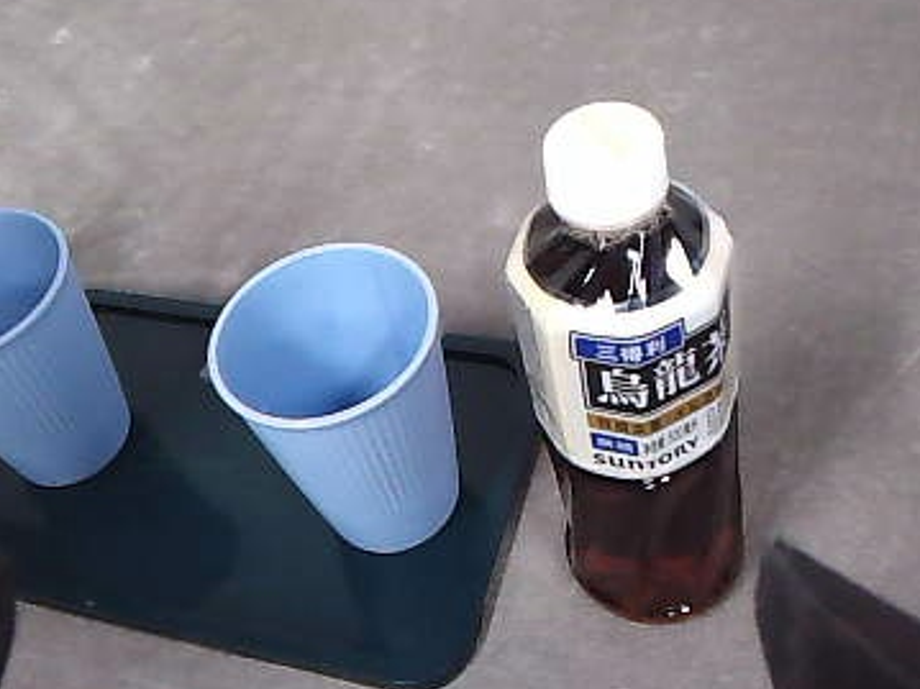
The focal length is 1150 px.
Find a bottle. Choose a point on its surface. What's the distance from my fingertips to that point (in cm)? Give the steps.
Where the fingertips would meet: pixel (393, 583), depth ≈ 12.3 cm
Bottle: pixel (616, 270), depth ≈ 30.0 cm
Ahead = object depth - fingertip depth = 30.0 - 12.3 = 17.7 cm
Right of the fingertips ≈ 5.9 cm
Down from the fingertips ≈ -3.9 cm
Straight-line distance = sqrt(ahead^2 + right^2 + down^2) = sqrt(17.7^2 + 5.9^2 + (-3.9)^2) = 19.1 cm
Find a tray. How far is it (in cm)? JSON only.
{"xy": [190, 541], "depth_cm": 48.1}
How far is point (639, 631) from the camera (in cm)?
42.0
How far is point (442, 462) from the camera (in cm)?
43.5
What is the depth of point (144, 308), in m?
0.574
